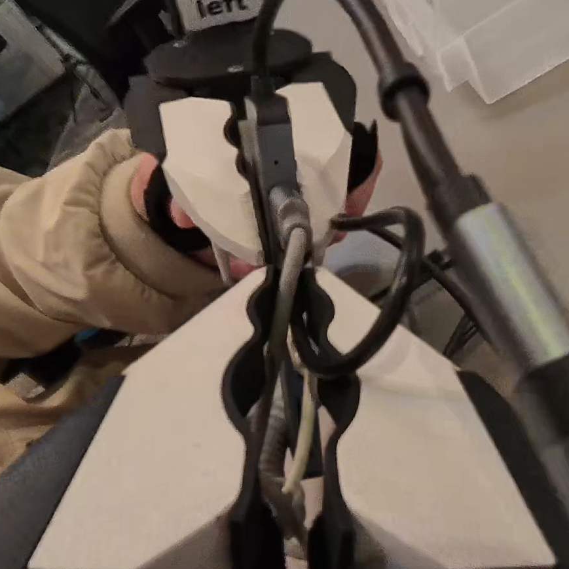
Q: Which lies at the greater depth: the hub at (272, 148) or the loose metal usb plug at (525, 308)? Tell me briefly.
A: It's the hub.
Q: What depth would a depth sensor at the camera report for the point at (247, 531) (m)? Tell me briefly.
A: 0.071 metres from the camera.
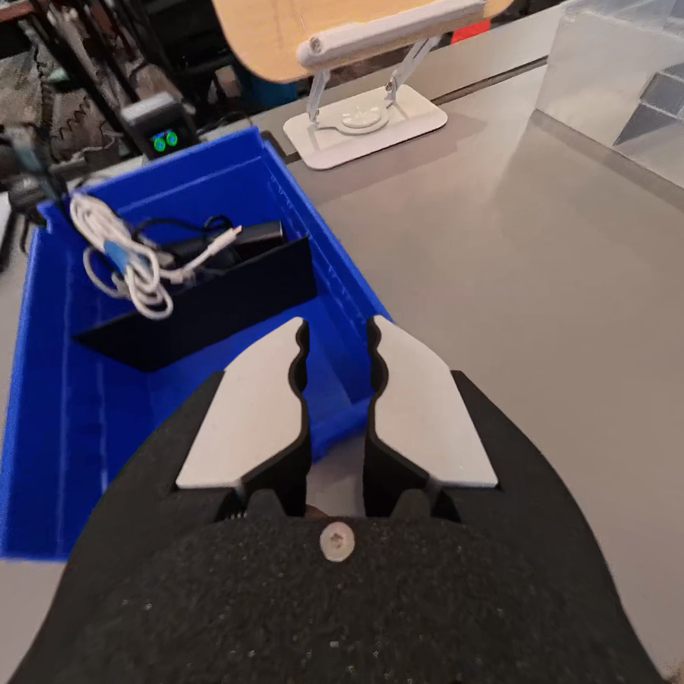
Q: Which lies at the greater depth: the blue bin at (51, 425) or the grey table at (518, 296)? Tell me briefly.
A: It's the grey table.
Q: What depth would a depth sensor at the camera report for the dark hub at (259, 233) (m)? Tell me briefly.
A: 0.280 metres from the camera.
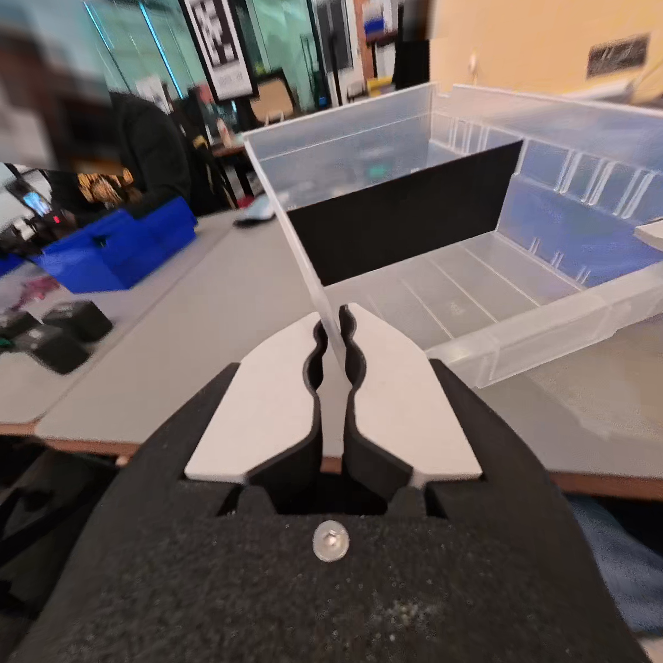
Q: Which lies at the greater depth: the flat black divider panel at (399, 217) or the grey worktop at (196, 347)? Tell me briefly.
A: It's the grey worktop.
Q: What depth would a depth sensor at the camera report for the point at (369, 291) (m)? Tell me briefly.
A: 0.252 metres from the camera.
